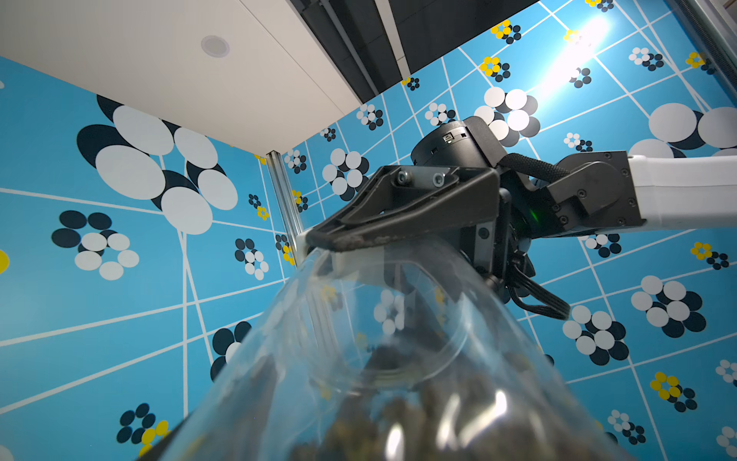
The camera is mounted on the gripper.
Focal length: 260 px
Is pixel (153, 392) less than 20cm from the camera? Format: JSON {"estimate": false}
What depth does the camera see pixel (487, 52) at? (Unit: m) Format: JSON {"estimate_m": 0.628}
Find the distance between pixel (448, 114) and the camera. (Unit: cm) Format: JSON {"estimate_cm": 64.4}
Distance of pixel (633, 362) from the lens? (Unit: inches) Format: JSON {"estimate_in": 20.0}
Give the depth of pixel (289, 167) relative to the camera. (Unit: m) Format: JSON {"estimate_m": 0.769}
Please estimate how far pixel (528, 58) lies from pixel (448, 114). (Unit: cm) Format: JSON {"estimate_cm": 20.8}
